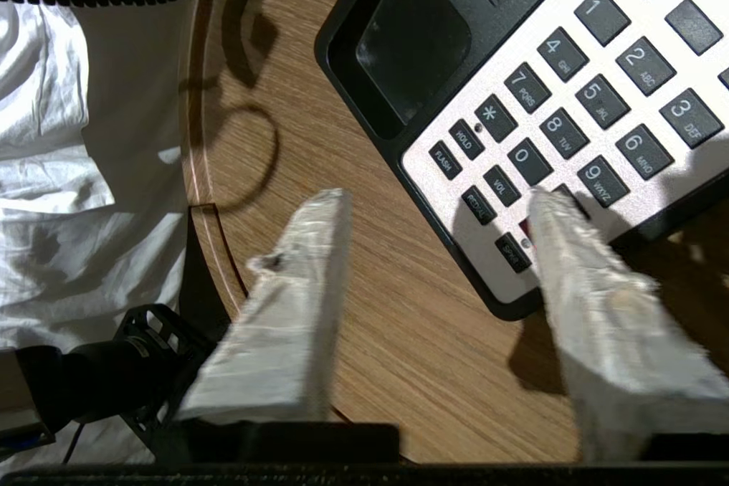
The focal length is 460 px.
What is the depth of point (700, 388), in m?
0.07
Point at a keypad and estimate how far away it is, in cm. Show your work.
Location: (604, 105)
Edge pixels: (587, 84), (617, 120)
Span in pixels = √((617 - 587)² + (120 - 84)²) = 47 px
Real span ≈ 1.4 cm
Distance from the camera = focal length × real span / span in pixels = 460 × 1.4 / 47 = 13.7 cm
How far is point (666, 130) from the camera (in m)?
0.13
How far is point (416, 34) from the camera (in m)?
0.18
